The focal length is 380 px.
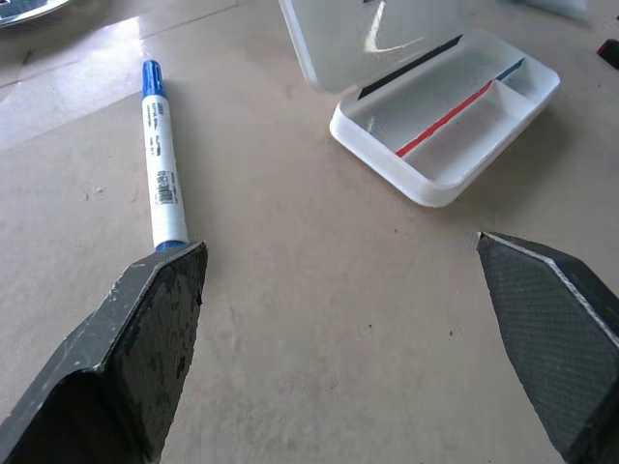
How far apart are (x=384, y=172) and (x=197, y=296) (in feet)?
0.463

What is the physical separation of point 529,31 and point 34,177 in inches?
16.14

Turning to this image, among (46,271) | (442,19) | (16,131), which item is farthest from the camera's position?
(442,19)

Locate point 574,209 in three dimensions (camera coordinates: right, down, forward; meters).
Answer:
(0.163, -0.015, 0.234)

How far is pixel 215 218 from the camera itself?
0.572 ft

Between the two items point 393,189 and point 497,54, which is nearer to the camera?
point 393,189

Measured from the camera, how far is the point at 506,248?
0.085m

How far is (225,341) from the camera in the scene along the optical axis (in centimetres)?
14.5

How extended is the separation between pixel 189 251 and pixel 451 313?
131mm

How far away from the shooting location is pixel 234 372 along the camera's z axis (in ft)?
0.459

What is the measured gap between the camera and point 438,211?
0.688 feet

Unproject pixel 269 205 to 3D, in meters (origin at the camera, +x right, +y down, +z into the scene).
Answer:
(-0.021, -0.014, 0.186)

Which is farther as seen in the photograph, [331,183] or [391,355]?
[331,183]

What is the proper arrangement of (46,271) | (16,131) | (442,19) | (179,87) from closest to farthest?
(46,271) < (16,131) < (179,87) < (442,19)

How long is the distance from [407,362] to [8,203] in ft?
0.585

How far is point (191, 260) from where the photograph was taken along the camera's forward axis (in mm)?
89

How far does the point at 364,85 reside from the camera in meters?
0.227

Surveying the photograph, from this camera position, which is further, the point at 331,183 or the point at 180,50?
the point at 180,50

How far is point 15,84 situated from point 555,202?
1.021 ft

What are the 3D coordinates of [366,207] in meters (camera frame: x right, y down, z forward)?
(0.028, -0.014, 0.200)

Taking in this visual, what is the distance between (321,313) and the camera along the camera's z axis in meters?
0.162

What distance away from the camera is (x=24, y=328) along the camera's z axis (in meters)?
0.131

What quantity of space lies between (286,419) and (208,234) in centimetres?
8.3
